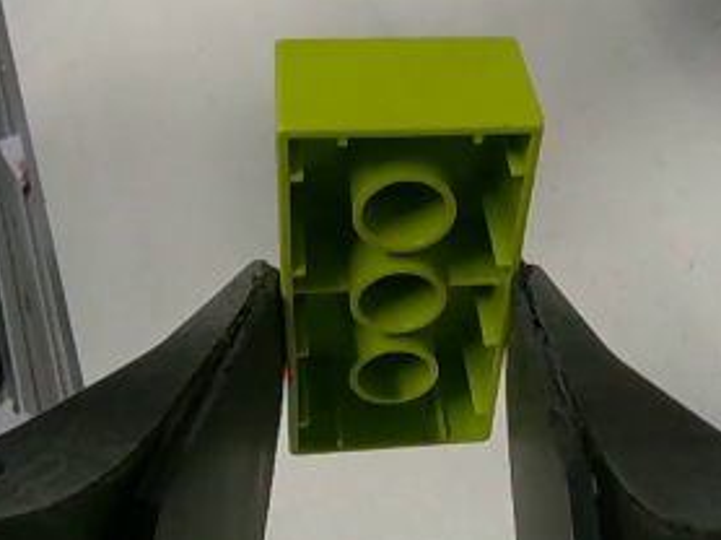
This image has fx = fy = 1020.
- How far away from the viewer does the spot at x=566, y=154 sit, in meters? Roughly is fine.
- 0.38 m.
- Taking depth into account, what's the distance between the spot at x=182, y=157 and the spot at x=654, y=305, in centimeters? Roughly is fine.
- 28 cm.
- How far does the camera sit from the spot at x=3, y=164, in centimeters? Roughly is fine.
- 65 cm.
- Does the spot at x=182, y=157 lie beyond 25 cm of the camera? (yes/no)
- Yes.
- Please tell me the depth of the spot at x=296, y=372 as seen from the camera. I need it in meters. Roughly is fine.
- 0.15 m.
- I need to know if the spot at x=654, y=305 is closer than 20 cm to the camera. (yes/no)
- No.
